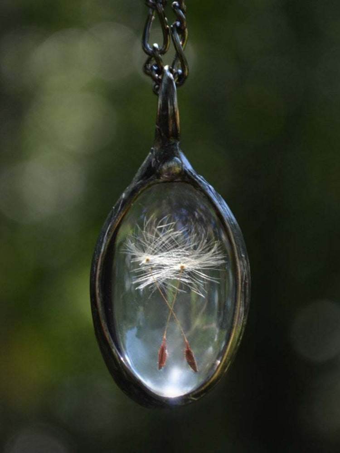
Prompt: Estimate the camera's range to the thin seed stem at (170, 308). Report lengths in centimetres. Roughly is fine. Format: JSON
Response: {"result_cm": 12}

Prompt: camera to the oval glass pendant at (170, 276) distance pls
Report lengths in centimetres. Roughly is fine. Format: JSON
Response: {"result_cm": 12}

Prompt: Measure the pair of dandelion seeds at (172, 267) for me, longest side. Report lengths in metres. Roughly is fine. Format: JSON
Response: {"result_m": 0.02}

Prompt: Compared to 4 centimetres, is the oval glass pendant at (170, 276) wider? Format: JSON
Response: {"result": false}

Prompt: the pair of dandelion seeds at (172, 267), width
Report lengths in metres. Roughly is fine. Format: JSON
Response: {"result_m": 0.01}

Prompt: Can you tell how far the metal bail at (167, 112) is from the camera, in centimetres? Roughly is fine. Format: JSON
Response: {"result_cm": 12}

